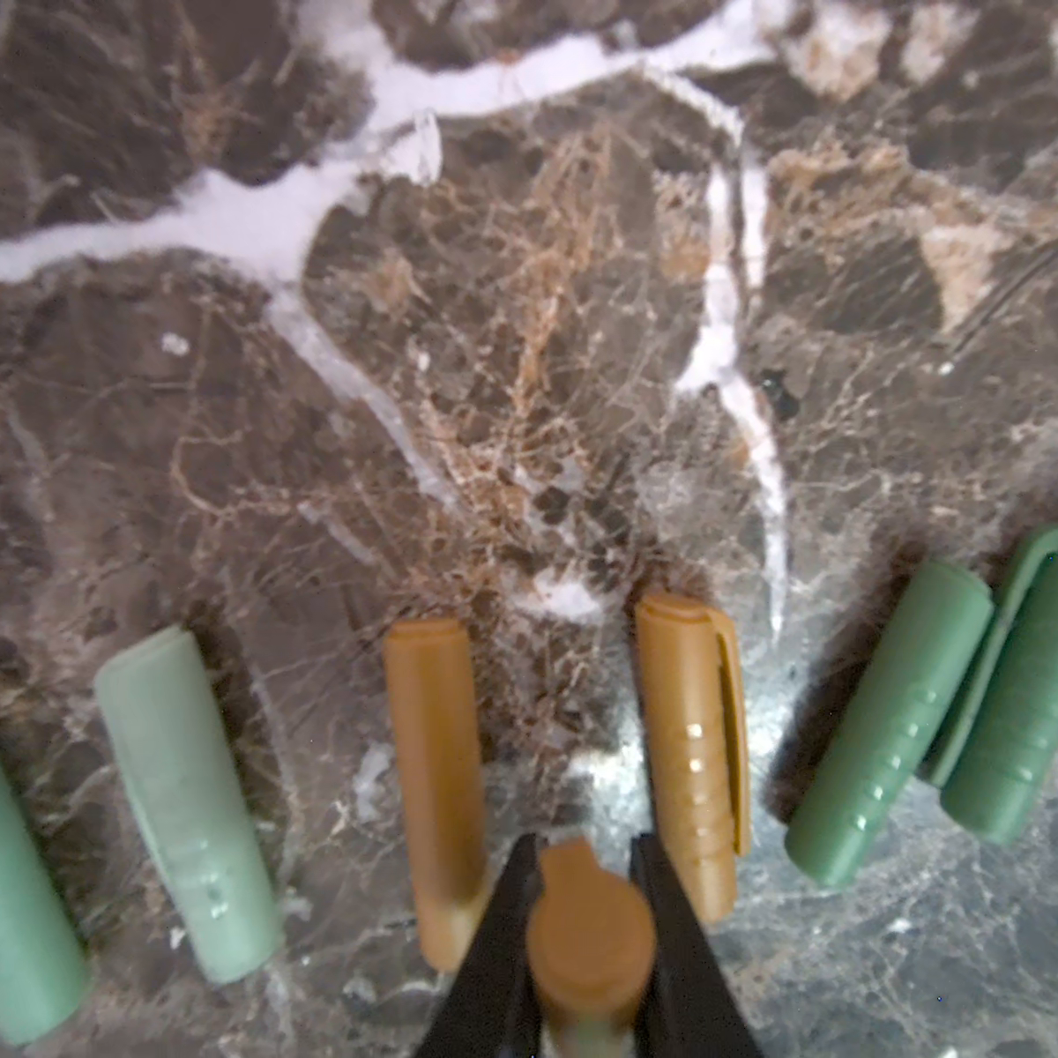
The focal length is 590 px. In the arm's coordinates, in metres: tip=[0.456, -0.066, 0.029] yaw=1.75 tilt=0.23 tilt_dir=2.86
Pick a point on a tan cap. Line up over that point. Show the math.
Tan cap: pixel (439, 784)
Going straight down, the gripper lands at: (579, 790)
Error right in the picture: about -0.023 m
Error up in the picture: about 0.015 m
Picture right, in the arm's axes = (cos(yaw), sin(yaw)) = (cos(1.75), sin(1.75)) = (-0.178, 0.984)
Picture up, in the arm's axes = (-sin(yaw), cos(yaw)) = (-0.984, -0.178)
Move = error right * picture right + error up * picture up = -0.023 * (-0.178, 0.984) + 0.015 * (-0.984, -0.178) = (-0.011, -0.025) m
Target = tip + move = (0.456, -0.066) + (-0.011, -0.025) = (0.445, -0.091) m
Distance to move = sqrt((-0.011)^2 + (-0.025)^2) = 0.027 m
Lined up already (within 0.02 m)? 0.027 >= 0.02, so no
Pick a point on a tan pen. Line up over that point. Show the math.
Tan pen: pixel (686, 633)
Going straight down, the gripper lands at: (579, 790)
Error right in the picture: about 0.016 m
Error up in the picture: about 0.035 m
Picture right, in the arm's axes = (cos(yaw), sin(yaw)) = (cos(1.75), sin(1.75)) = (-0.178, 0.984)
Picture up, in the arm's axes = (-sin(yaw), cos(yaw)) = (-0.984, -0.178)
Move = error right * picture right + error up * picture up = 0.016 * (-0.178, 0.984) + 0.035 * (-0.984, -0.178) = (-0.037, 0.010) m
Target = tip + move = (0.456, -0.066) + (-0.037, 0.010) = (0.419, -0.056) m
Distance to move = sqrt((-0.037)^2 + 0.010^2) = 0.038 m
Lined up already (within 0.02 m)? 0.038 >= 0.02, so no
